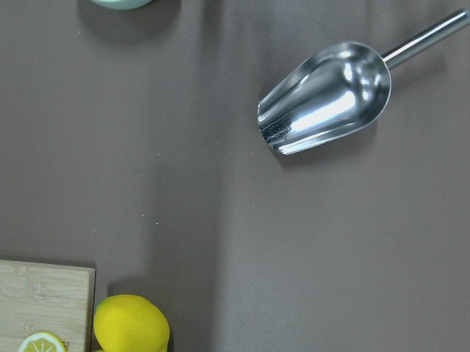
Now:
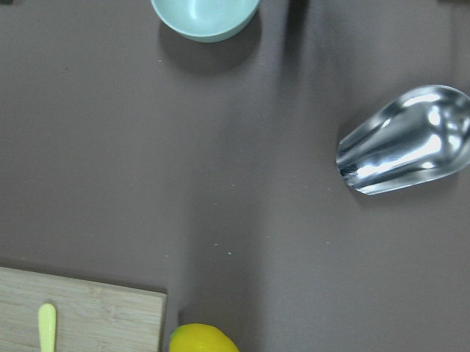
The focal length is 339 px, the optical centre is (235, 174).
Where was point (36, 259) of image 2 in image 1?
out of view
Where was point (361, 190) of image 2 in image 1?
[283, 150]
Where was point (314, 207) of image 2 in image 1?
[240, 172]
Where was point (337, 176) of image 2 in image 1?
[260, 139]
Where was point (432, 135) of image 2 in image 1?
[347, 90]
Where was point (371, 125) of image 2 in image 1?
[291, 82]
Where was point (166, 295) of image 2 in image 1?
[94, 270]
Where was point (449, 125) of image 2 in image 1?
[361, 80]
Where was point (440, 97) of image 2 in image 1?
[352, 53]
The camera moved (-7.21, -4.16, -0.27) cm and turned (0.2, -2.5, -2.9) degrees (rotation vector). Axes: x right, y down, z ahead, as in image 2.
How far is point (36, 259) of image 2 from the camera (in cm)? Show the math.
In image 1: out of view, so can't triangulate
Depth by eye ≈ 44.8 cm
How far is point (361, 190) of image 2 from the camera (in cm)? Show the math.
In image 1: (283, 150)
Lens distortion: small
With the camera's turn undone = (283, 150) rotated by (-0.2, 2.5, 2.9) degrees = (299, 154)
Shift in x = 299 - 361 = -62 px
Pixels from centre = 299 - 235 = 64 px
Depth = (focal length · move right - pixels from centre · move ahead) / shift = (339 · (-7.21) - 64 · (-0.27)) / (-62) = (-2444.19 - (-17.28)) / (-62) = -2426.91 / (-62) = 39.1 cm
